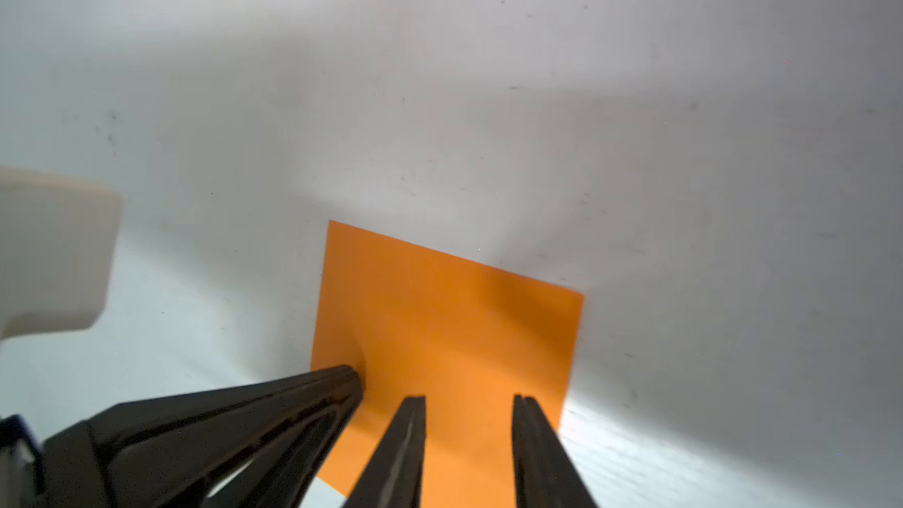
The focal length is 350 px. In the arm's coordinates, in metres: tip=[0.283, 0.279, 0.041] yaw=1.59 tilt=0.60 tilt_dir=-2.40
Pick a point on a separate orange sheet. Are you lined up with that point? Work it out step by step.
Separate orange sheet: at (447, 328)
Where the gripper would land if it went straight down: (506, 361)
Gap right in the picture ≈ -0.025 m
Gap up in the picture ≈ 0.008 m
Picture right, in the arm's axes = (cos(yaw), sin(yaw)) = (cos(1.59), sin(1.59)) = (-0.019, 1.000)
Picture up, in the arm's axes = (-sin(yaw), cos(yaw)) = (-1.000, -0.019)
Move = gap right × picture right + gap up × picture up = -0.025 × (-0.019, 1.000) + 0.008 × (-1.000, -0.019) = (-0.008, -0.025) m
Target = tip + move = (0.283, 0.279) + (-0.008, -0.025) = (0.275, 0.254) m
Length of the move = √((-0.008)² + (-0.025)²) = 0.026 m
Lined up (within 0.02 m)? 0.026 ≥ 0.02, so no
